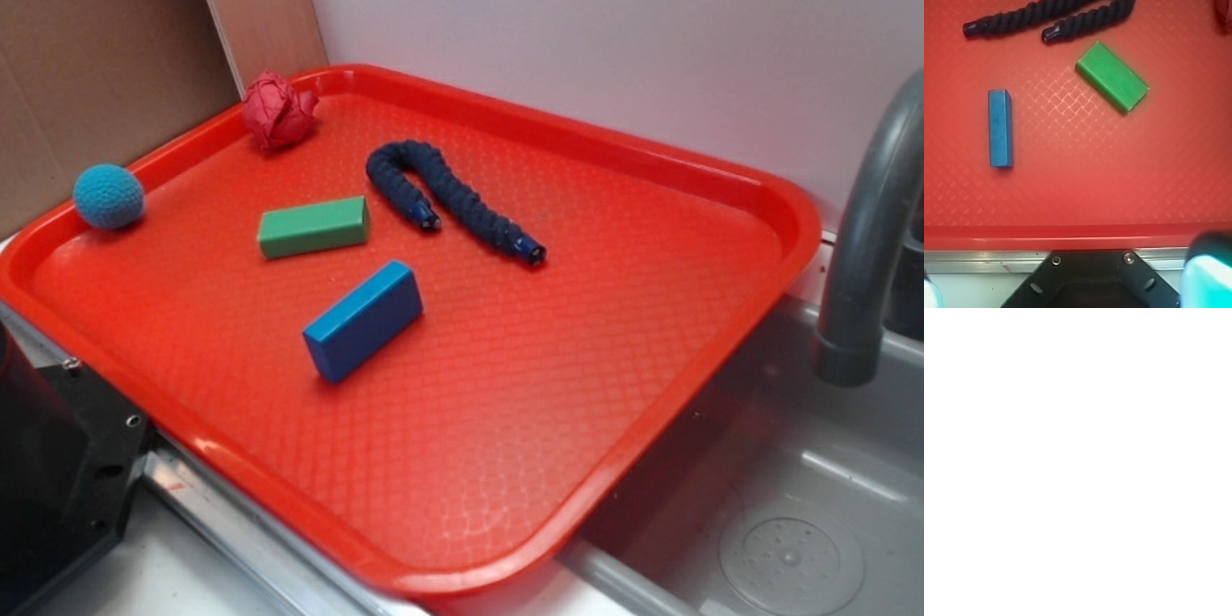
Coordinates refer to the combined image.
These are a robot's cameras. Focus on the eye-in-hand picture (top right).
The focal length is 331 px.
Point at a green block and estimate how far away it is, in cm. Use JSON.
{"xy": [1112, 75], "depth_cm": 27.8}
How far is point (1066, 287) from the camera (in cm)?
26.0
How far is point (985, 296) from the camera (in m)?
0.281
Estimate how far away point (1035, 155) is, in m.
0.287
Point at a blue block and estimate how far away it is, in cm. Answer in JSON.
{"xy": [1000, 128], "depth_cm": 26.8}
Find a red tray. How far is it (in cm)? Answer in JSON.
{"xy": [1063, 220], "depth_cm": 28.4}
